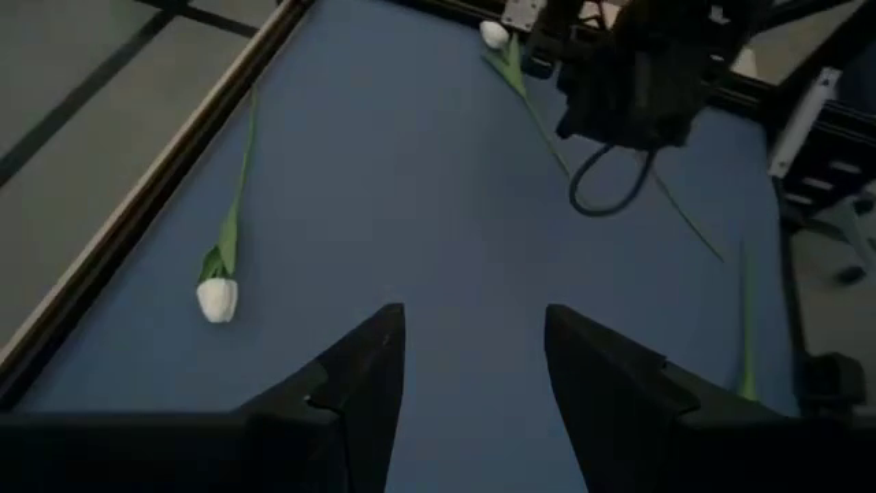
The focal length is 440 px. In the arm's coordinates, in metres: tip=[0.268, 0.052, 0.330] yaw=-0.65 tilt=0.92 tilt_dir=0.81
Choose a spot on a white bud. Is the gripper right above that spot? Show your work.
White bud: at (216, 289)
Going straight down, the gripper lands at: (396, 472)
Offset right in the image ≈ -0.177 m
Offset up in the image ≈ 0.144 m
Image right, in the arm's axes = (cos(yaw), sin(yaw)) = (cos(-0.65), sin(-0.65)) = (0.796, -0.605)
Image up, in the arm's axes = (-sin(yaw), cos(yaw)) = (0.605, 0.796)
Move = offset right · image right + offset up · image up = -0.177 · (0.796, -0.605) + 0.144 · (0.605, 0.796) = (-0.054, 0.222) m
Goal = tip + move = (0.268, 0.052) + (-0.054, 0.222) = (0.214, 0.274) m
Distance to move = √((-0.054)² + 0.222²) = 0.228 m
Lined up (within 0.02 m)? 0.228 ≥ 0.02, so no
